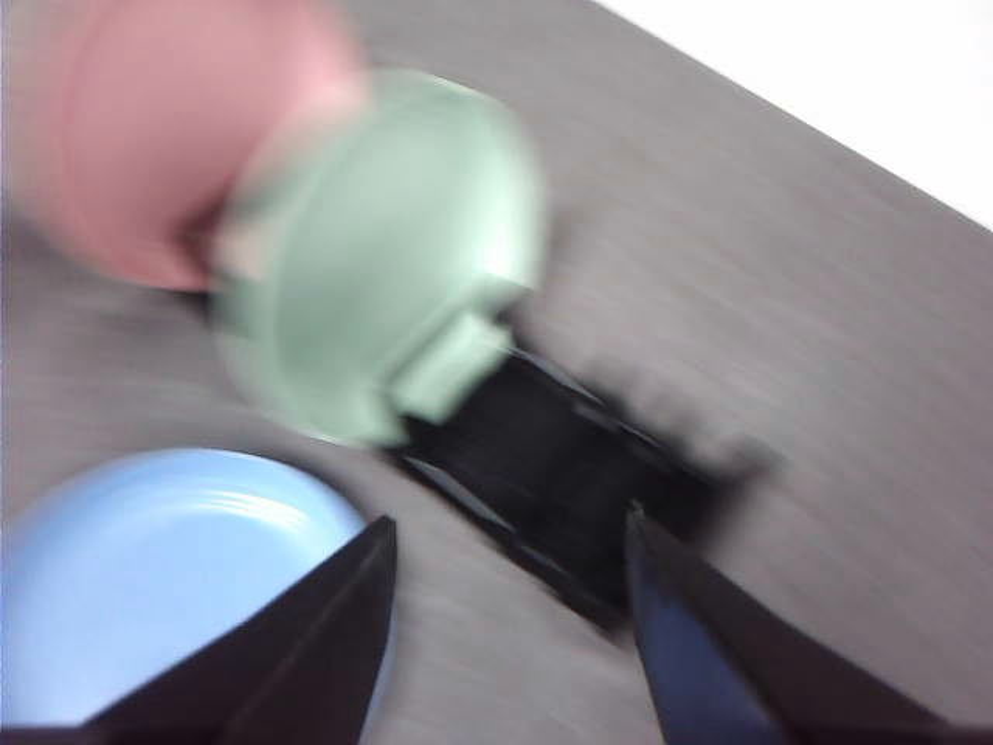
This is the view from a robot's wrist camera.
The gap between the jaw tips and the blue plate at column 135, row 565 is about 33.4 cm.
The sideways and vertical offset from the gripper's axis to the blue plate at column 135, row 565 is 20.1 cm left and 16.3 cm down.
